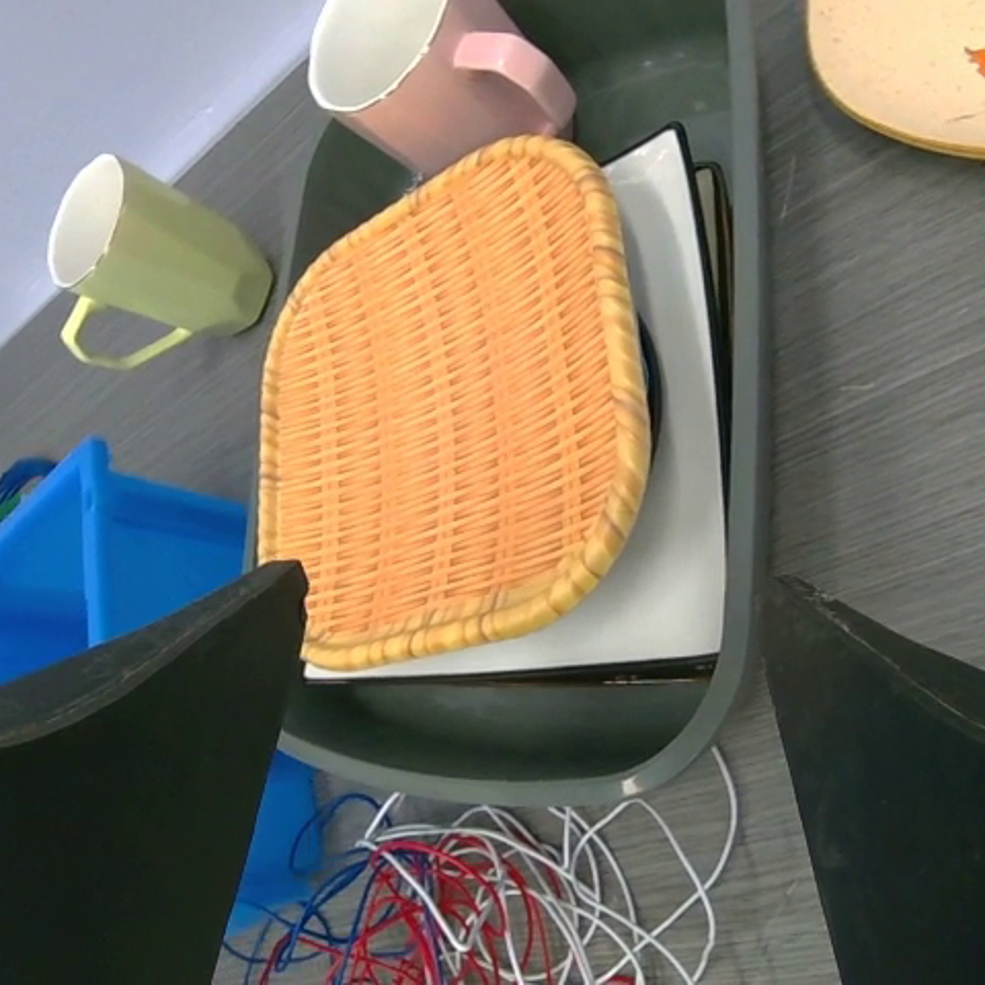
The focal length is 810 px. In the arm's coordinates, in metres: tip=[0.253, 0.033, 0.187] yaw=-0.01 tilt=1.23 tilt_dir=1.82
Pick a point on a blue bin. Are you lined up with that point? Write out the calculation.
Blue bin: pixel (103, 553)
Going straight down, the gripper lands at: (822, 653)
Gap right in the picture ≈ -0.300 m
Gap up in the picture ≈ 0.051 m
Picture right, in the arm's axes = (cos(yaw), sin(yaw)) = (cos(-0.01), sin(-0.01)) = (1.000, -0.010)
Picture up, in the arm's axes = (-sin(yaw), cos(yaw)) = (0.010, 1.000)
Move = gap right × picture right + gap up × picture up = -0.300 × (1.000, -0.010) + 0.051 × (0.010, 1.000) = (-0.299, 0.054) m
Goal = tip + move = (0.253, 0.033) + (-0.299, 0.054) = (-0.046, 0.087) m
Length of the move = √((-0.299)² + 0.054²) = 0.304 m
Lined up (within 0.02 m)? 0.304 ≥ 0.02, so no
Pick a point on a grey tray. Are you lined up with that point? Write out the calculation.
Grey tray: pixel (647, 62)
Going straight down, the gripper lands at: (822, 653)
Gap right in the picture ≈ -0.051 m
Gap up in the picture ≈ 0.273 m
Picture right, in the arm's axes = (cos(yaw), sin(yaw)) = (cos(-0.01), sin(-0.01)) = (1.000, -0.010)
Picture up, in the arm's axes = (-sin(yaw), cos(yaw)) = (0.010, 1.000)
Move = gap right × picture right + gap up × picture up = -0.051 × (1.000, -0.010) + 0.273 × (0.010, 1.000) = (-0.048, 0.274) m
Goal = tip + move = (0.253, 0.033) + (-0.048, 0.274) = (0.205, 0.307) m
Length of the move = √((-0.048)² + 0.274²) = 0.278 m
Lined up (within 0.02 m)? 0.278 ≥ 0.02, so no
